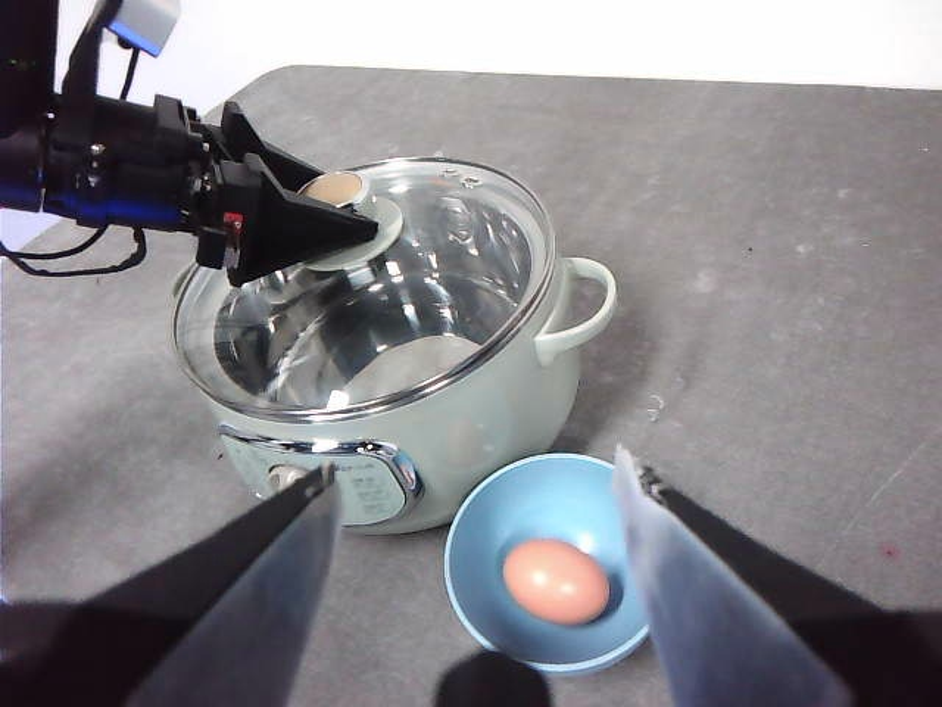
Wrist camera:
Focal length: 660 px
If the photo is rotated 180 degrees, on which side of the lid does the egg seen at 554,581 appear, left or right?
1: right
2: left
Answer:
2
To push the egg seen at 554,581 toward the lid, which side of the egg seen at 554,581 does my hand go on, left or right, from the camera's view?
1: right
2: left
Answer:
1
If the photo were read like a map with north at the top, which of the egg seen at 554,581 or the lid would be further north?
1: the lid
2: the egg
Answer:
1
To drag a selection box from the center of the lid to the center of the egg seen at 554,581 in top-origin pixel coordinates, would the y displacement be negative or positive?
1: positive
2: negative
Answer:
1
